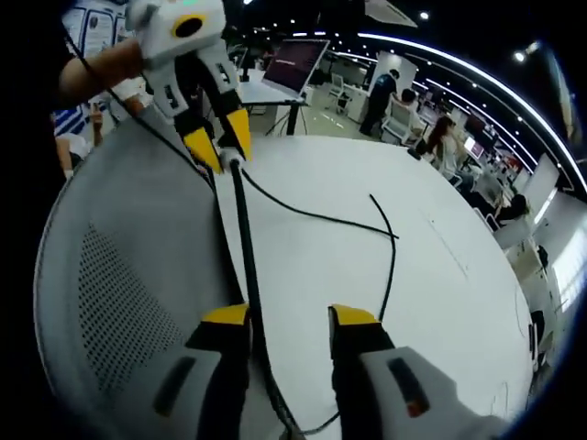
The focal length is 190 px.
Measured in 3D, the distance from the point at 308,257 to the point at 411,124 is 270.8 centimeters.
Measured in 3D, the distance from the point at 210,241 to the point at 342,60 is 606.4 centimeters.
Measured in 3D, the distance from the point at 336,300 to the point at 266,88 is 75.5 centimeters.
From the viewpoint of this photo, the point at 411,124 is 202.9 centimeters away.
The distance between the lens and the point at 336,300 is 29.3 centimeters.
Taking the point at 446,170 as the reference, the point at 342,60 is farther away by 219.1 centimeters.
